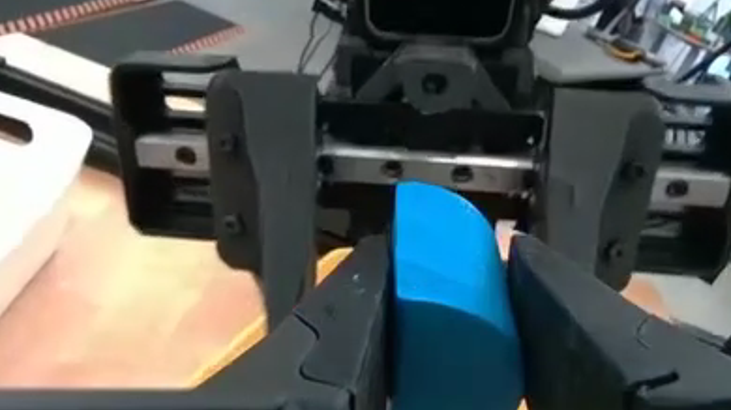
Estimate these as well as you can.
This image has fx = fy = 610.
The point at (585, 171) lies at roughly fifteen centimetres from the camera.
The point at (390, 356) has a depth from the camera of nine centimetres.
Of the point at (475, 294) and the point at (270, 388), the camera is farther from the point at (475, 294).
